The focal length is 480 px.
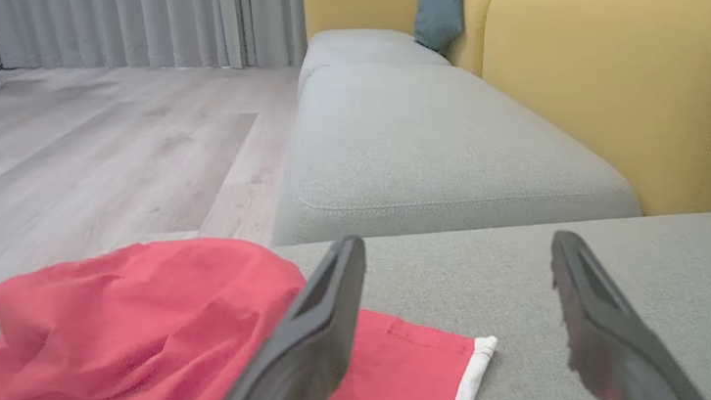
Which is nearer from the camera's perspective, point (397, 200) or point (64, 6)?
point (397, 200)

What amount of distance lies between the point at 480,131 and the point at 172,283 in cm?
65.2

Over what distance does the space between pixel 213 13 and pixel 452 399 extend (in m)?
3.662

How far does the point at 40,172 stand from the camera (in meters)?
1.771

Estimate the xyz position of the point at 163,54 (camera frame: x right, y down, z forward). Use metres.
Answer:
(-1.295, -1.003, 3.611)

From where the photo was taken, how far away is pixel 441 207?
0.662 m

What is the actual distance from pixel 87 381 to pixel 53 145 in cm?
207.8

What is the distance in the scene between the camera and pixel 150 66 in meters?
3.638

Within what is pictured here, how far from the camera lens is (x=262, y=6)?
11.593 feet

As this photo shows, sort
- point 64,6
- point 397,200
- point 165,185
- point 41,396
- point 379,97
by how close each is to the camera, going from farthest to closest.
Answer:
point 64,6, point 165,185, point 379,97, point 397,200, point 41,396

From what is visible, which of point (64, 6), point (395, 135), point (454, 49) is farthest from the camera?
point (64, 6)

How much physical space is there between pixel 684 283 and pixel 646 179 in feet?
1.371

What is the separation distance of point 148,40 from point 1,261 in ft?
8.810

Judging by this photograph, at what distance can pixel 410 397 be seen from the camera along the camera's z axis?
285 millimetres

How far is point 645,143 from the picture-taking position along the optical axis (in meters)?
0.720

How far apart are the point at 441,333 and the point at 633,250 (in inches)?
9.24

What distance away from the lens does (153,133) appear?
2.176m

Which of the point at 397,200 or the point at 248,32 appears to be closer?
the point at 397,200

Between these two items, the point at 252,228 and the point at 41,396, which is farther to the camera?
the point at 252,228

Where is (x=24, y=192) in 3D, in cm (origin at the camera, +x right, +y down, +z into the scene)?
(-97.8, -2.2, 163.3)

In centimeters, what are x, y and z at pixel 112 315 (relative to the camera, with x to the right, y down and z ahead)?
(-13.0, 6.3, 28.7)

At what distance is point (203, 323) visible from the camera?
253 mm

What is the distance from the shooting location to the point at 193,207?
4.861 feet
